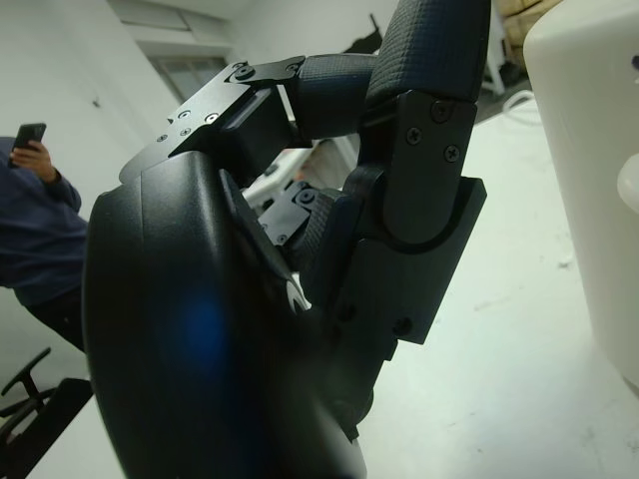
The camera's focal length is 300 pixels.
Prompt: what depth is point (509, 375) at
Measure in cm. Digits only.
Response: 18.1

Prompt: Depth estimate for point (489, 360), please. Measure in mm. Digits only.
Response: 195

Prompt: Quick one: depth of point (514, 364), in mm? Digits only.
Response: 185

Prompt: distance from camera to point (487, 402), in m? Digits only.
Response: 0.176

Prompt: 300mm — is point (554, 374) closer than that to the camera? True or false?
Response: True

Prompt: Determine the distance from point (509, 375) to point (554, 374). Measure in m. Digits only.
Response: 0.023

